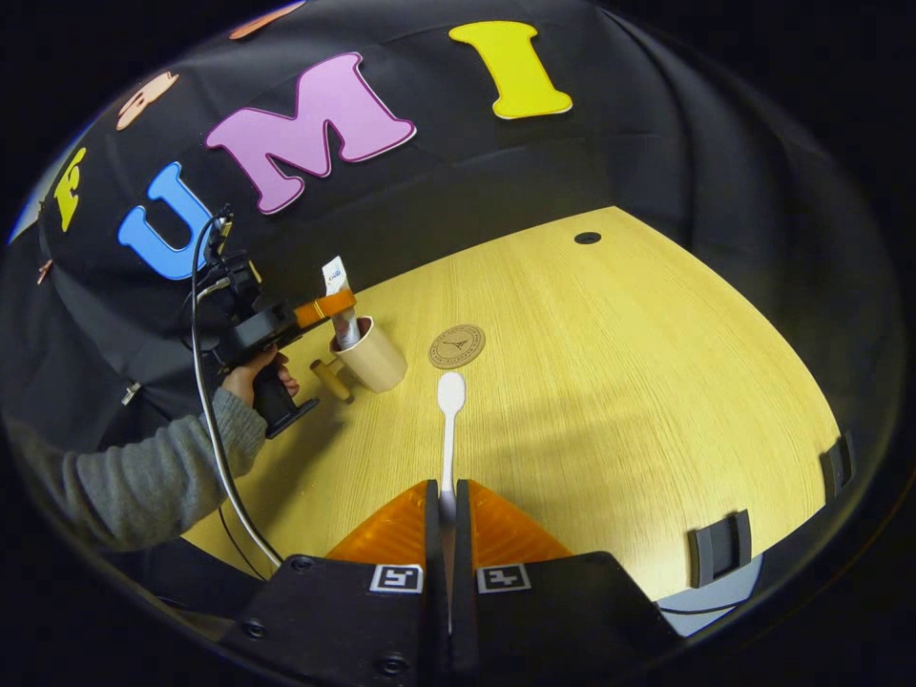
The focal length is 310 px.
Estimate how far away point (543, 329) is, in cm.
40.1
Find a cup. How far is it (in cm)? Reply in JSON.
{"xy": [374, 359], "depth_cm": 42.1}
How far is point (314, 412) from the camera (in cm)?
50.8
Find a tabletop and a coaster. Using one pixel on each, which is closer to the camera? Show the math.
Tabletop: at (634, 382), depth ≈ 27.6 cm
Coaster: at (457, 344), depth ≈ 45.8 cm
Comparison: 27.6 < 45.8
Closer to the camera: tabletop
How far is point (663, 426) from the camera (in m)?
0.224
